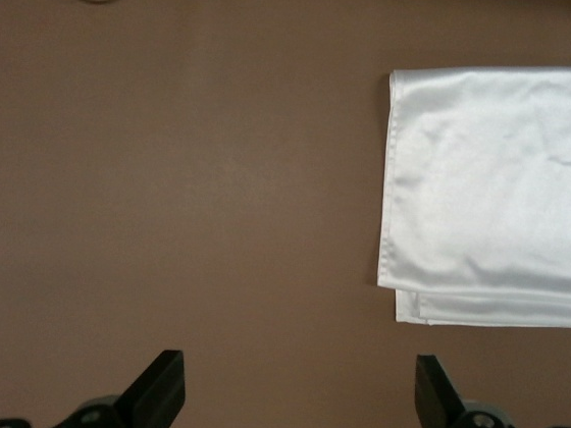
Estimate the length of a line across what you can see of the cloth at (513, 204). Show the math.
True size ≈ 35.8 cm
Opposite edges: (513, 68), (513, 325)
Apparent size = 325 − 68 = 257 px
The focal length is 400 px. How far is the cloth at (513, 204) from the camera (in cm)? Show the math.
Depth = focal length × true size / apparent size = 400 × 35.8 / 257 = 55.7 cm
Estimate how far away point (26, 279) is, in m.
0.607
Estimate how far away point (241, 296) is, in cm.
58.6
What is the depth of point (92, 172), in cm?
59.7
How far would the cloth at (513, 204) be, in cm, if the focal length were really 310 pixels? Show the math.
Depth = focal length × true size / apparent size = 310 × 35.8 / 257 = 43.2 cm
